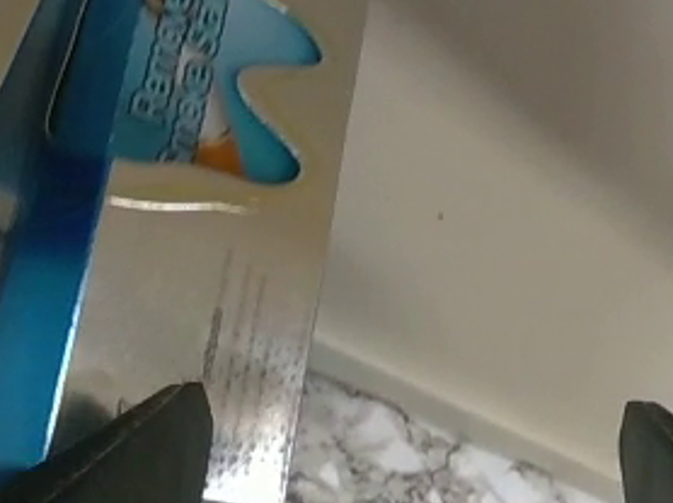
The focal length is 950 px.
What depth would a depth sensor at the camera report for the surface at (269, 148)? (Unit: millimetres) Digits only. 191
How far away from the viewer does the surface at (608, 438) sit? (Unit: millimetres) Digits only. 305
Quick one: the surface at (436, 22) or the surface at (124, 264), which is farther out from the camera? surface at (436, 22)
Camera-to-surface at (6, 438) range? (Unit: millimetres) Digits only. 162
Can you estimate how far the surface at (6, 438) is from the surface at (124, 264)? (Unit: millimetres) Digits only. 35
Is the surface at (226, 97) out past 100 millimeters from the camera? yep
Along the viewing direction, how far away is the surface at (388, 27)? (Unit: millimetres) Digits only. 269
